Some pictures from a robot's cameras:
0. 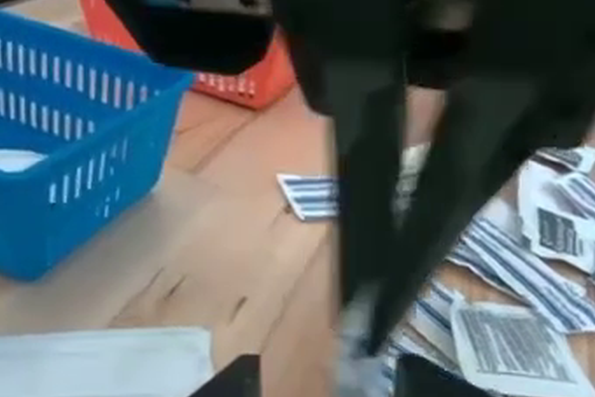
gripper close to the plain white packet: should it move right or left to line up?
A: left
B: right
A

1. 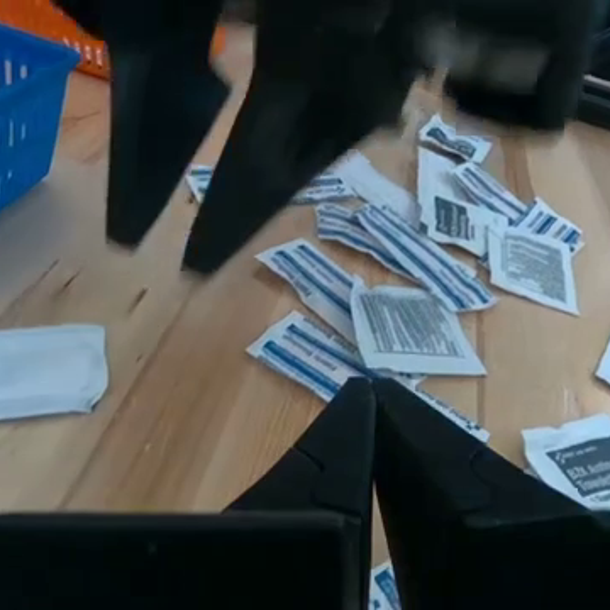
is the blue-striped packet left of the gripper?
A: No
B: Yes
A

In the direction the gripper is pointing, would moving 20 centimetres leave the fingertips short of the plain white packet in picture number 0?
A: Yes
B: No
B

